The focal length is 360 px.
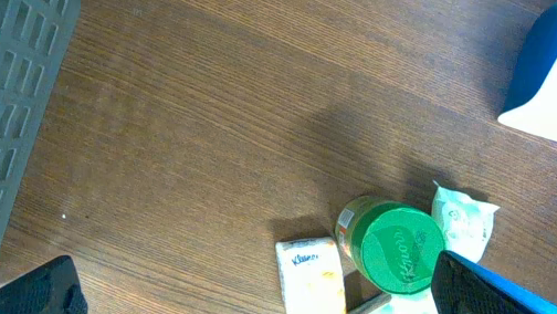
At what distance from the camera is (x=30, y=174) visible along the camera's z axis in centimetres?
33.3

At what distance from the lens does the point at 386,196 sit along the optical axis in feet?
1.185

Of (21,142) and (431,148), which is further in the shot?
(431,148)

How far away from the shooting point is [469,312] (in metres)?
0.084

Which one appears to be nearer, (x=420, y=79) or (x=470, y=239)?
(x=470, y=239)

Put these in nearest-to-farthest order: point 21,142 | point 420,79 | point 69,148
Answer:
point 21,142, point 69,148, point 420,79

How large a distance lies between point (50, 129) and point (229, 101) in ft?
0.579

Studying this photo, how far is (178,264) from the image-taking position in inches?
13.56

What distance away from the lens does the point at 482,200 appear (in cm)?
36.9

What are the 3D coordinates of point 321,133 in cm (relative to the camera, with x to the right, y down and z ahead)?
(4.1, -2.4, 35.6)

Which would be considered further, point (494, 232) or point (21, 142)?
point (494, 232)

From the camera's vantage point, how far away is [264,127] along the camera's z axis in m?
0.352

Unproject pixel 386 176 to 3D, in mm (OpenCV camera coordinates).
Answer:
(106, 19, 361)

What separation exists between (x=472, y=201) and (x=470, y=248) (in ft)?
0.144

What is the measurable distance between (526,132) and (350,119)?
0.180m

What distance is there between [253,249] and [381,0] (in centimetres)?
27.8

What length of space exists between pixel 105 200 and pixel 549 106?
410 millimetres

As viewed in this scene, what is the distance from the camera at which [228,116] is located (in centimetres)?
34.9

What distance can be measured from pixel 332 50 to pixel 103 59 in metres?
0.226

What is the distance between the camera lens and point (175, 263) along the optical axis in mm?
344

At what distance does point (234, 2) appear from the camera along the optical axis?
1.148 ft

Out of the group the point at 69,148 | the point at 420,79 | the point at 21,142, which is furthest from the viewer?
the point at 420,79

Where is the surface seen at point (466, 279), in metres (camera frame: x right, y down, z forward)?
(0.043, 0.028, 0.085)
